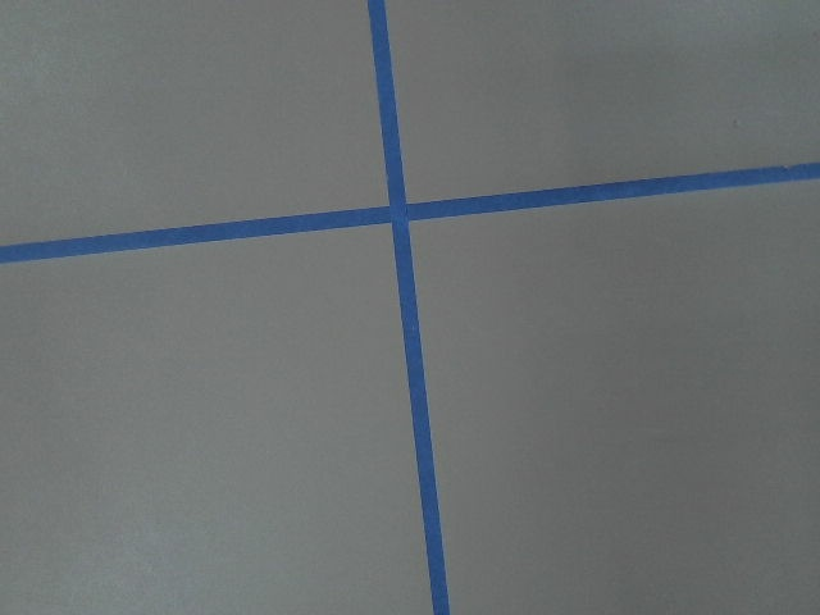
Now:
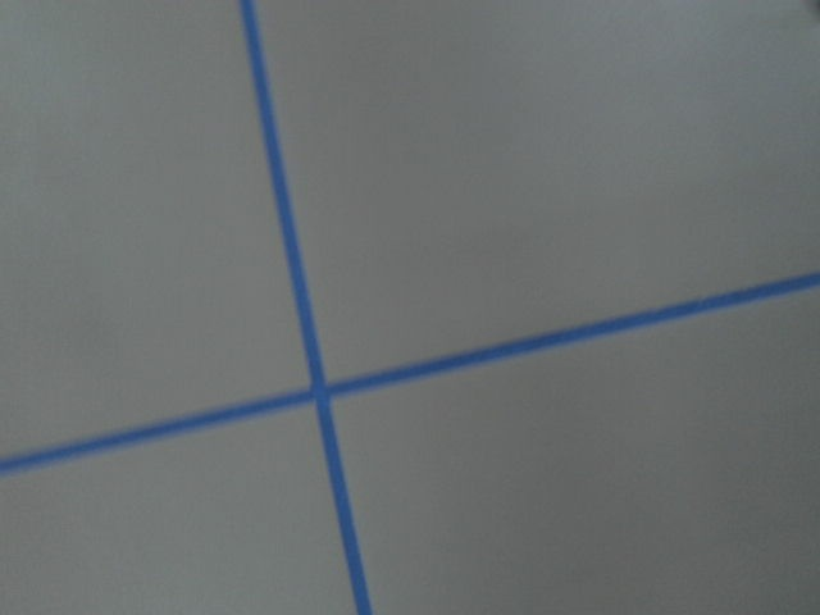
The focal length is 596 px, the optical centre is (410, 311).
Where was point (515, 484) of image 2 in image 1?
[557, 418]
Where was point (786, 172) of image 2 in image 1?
out of view
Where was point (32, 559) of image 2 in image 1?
[42, 469]
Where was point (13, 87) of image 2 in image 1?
out of view
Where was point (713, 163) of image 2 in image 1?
[791, 85]
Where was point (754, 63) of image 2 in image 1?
out of view
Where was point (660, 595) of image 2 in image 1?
[700, 541]
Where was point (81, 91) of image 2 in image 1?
out of view
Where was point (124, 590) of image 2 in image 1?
[139, 506]
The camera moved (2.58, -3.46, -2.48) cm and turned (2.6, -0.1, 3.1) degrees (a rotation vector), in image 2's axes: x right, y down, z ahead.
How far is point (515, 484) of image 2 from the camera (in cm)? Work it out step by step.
Same point in image 1: (557, 418)
Lens distortion: small
Without the rotation = (557, 418) rotated by (-2.6, 0.1, -3.1) degrees = (566, 438)
Disparity in x = 566 - 515 = 51 px
Pixels from centre = 566 - 410 = 156 px
Depth = (focal length · move right - pixels from centre · move ahead) / disparity = (596 · 2.58 - 156 · (-2.48)) / 51 = (1537.68 - (-386.88)) / 51 = 1924.56 / 51 = 37.7 cm
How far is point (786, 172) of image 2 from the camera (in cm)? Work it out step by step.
Same point in image 1: out of view, so can't triangulate
Depth ≈ 38.3 cm
